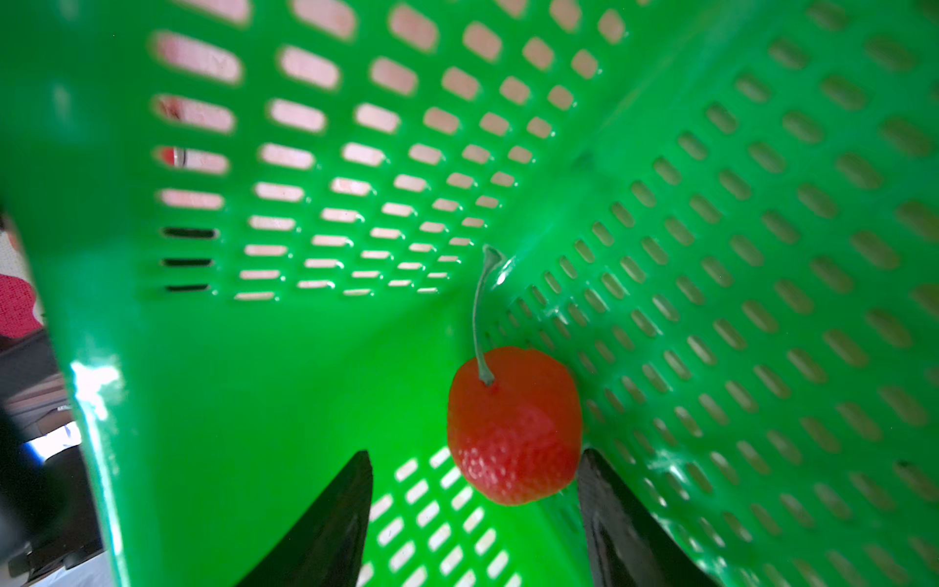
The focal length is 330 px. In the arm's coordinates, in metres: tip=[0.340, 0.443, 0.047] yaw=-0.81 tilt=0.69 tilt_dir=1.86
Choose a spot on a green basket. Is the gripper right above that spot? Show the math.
Green basket: pixel (689, 155)
Where the gripper would land: (470, 475)
Error right in the picture ≈ 0.043 m
Error up in the picture ≈ 0.082 m
Picture right, in the arm's axes = (cos(yaw), sin(yaw)) = (cos(-0.81), sin(-0.81)) = (0.689, -0.724)
Picture up, in the arm's axes = (-sin(yaw), cos(yaw)) = (0.724, 0.689)
Move = error right * picture right + error up * picture up = 0.043 * (0.689, -0.724) + 0.082 * (0.724, 0.689) = (0.089, 0.025) m
Target = tip + move = (0.340, 0.443) + (0.089, 0.025) = (0.429, 0.468) m
Length of the move = sqrt(0.089^2 + 0.025^2) = 0.092 m
Lined up (within 0.02 m)? 0.092 >= 0.02, so no
